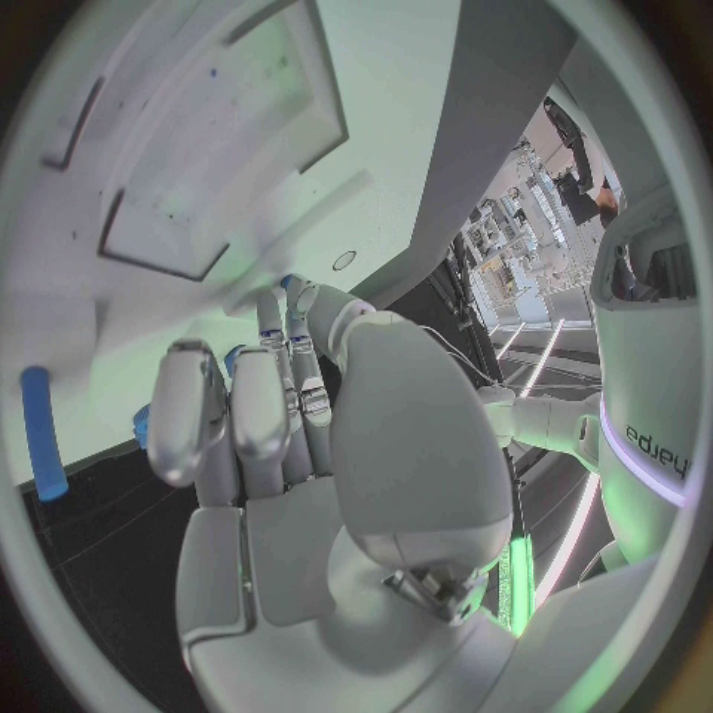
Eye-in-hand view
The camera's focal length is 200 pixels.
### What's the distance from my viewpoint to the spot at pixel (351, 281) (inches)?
8.9 in

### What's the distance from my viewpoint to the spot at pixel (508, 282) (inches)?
101.7 in

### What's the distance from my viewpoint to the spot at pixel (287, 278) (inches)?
4.9 in

